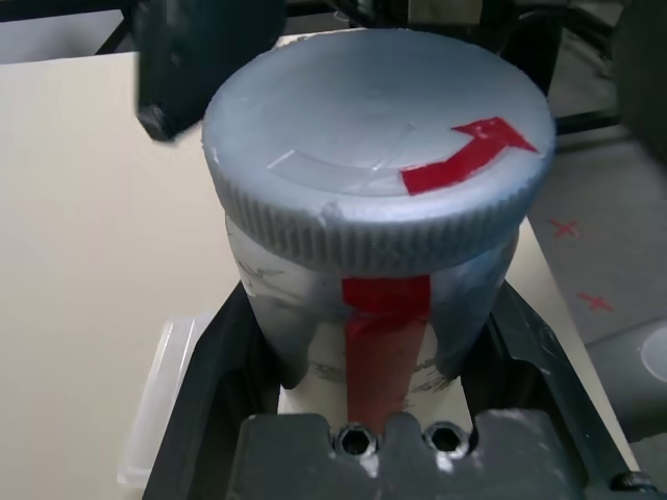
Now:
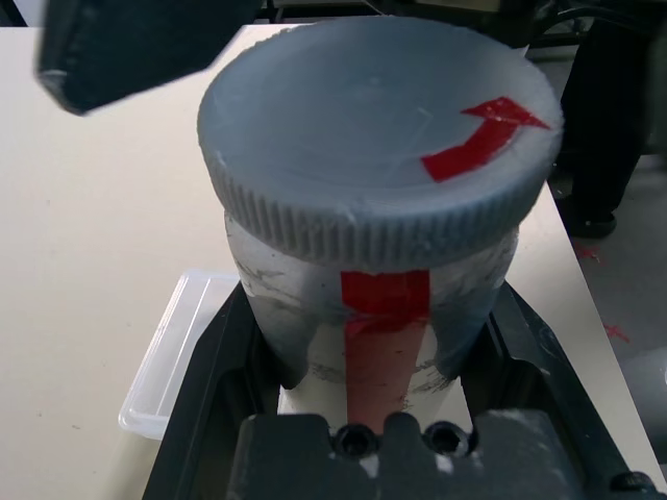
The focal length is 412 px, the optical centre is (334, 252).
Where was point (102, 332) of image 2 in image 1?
[94, 384]
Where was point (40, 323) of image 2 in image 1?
[30, 382]
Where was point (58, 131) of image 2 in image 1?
[26, 178]
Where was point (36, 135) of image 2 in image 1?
[4, 185]
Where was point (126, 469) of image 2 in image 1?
out of view
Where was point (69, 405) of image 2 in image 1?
[69, 464]
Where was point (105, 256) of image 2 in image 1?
[88, 305]
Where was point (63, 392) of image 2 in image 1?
[61, 450]
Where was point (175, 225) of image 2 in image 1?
[155, 264]
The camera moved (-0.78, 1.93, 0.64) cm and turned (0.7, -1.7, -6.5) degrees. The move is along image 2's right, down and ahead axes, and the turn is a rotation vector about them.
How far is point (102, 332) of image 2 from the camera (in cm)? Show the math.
Same point in image 1: (94, 384)
Lens distortion: small
Corrected for the turn = (94, 384) rotated by (-0.7, 1.7, 6.5) degrees = (96, 360)
Parallax in y = 360 - 332 = 28 px
Pixels from centre = 360 - 252 = 108 px
Depth = (focal length · move down - pixels from centre · move ahead) / parallax = (412 · 1.93 - 108 · 0.64) / 28 = (795.16 - 69.12) / 28 = 726.04 / 28 = 25.9 cm
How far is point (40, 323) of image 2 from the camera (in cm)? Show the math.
Same point in image 1: (30, 382)
Lens distortion: small
Corrected for the turn = (30, 382) rotated by (-0.7, 1.7, 6.5) degrees = (35, 351)
Parallax in y = 351 - 323 = 28 px
Pixels from centre = 351 - 252 = 99 px
Depth = (focal length · move down - pixels from centre · move ahead) / parallax = (412 · 1.93 - 99 · 0.64) / 28 = (795.16 - 63.36) / 28 = 731.8 / 28 = 26.1 cm
